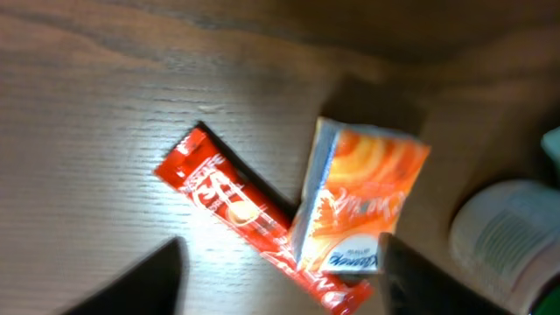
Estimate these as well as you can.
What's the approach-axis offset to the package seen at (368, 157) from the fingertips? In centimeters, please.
4.1
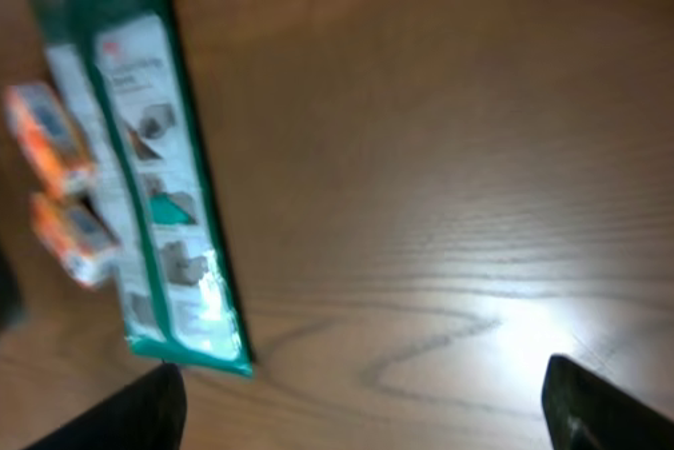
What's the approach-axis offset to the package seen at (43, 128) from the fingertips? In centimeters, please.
24.4
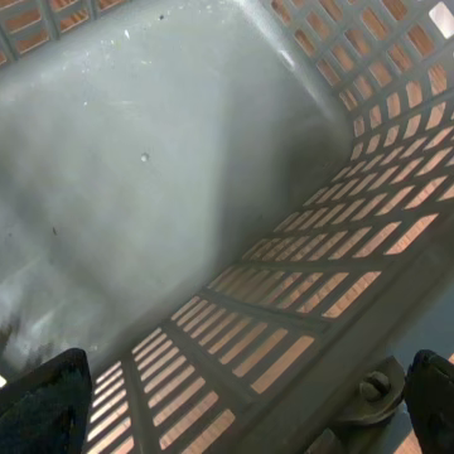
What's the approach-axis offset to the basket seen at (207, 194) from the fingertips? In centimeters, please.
26.7
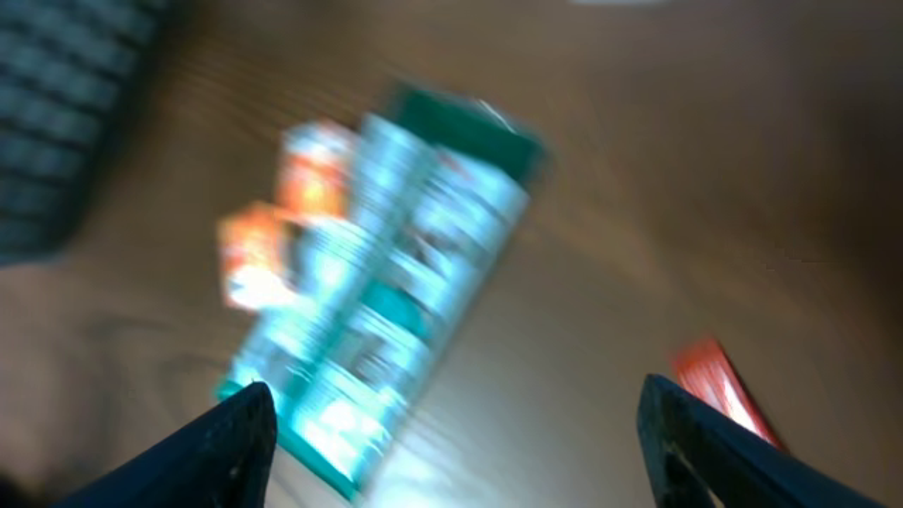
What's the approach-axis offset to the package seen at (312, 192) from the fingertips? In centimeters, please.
26.3
